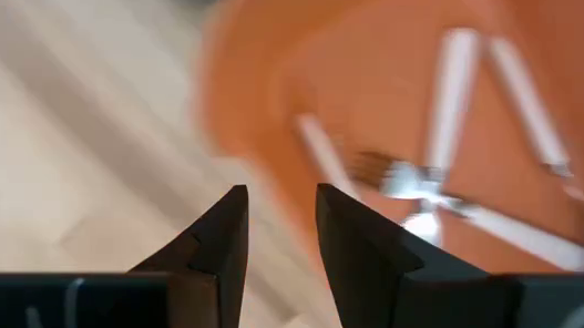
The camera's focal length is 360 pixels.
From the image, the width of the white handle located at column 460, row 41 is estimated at 0.019 metres.
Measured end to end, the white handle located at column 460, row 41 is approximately 0.086 metres.
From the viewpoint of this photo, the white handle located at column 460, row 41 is 0.216 metres away.
